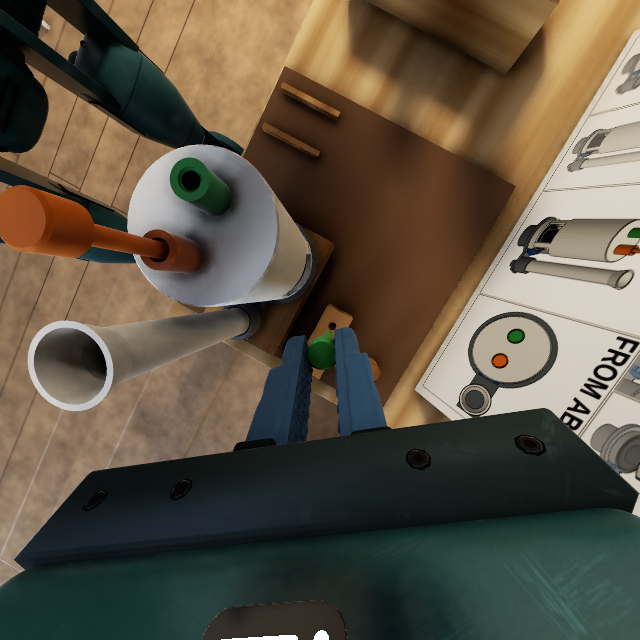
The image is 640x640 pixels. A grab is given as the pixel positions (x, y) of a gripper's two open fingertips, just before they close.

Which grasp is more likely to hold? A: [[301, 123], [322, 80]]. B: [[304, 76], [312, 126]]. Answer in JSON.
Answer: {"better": "A", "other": "slips"}

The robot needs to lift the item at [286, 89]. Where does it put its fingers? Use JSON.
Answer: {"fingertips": [[301, 117], [320, 88]]}

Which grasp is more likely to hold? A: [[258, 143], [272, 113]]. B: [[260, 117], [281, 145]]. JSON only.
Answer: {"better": "A", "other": "finger_hits_object"}

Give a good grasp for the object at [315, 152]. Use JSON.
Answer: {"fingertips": [[277, 160], [308, 125]]}

